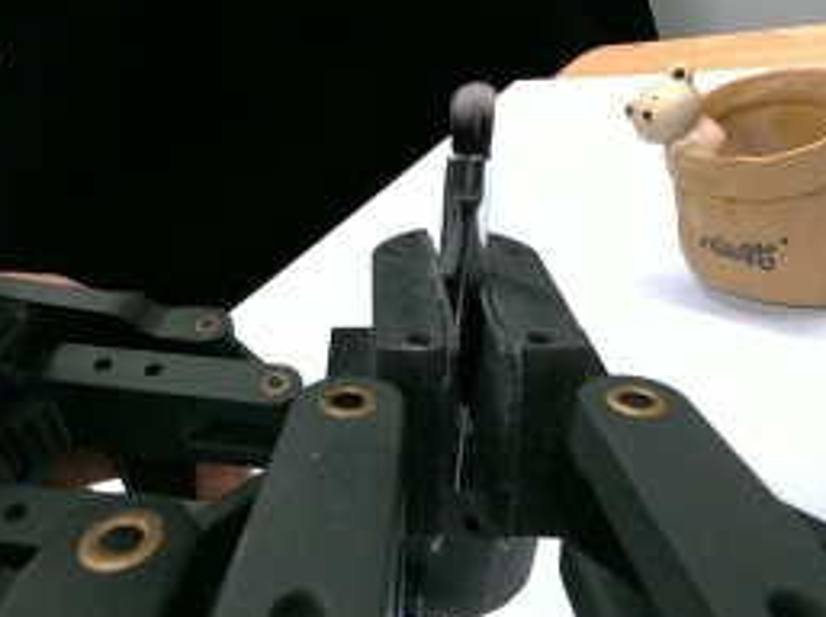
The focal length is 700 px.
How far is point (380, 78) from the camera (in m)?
1.29
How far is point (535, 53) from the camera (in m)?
1.45
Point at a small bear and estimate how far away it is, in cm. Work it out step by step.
Location: (670, 120)
Opposite edges: (654, 83), (688, 149)
Size in the image = sqrt((688 - 654)^2 + (149 - 83)^2) = 74 px
Real size: about 2.9 cm
Distance = focal length * real size / size in the image = 700 * 2.9 / 74 = 27.4 cm
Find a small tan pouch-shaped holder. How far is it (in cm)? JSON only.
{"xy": [789, 204], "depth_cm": 25.8}
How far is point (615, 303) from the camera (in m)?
0.35
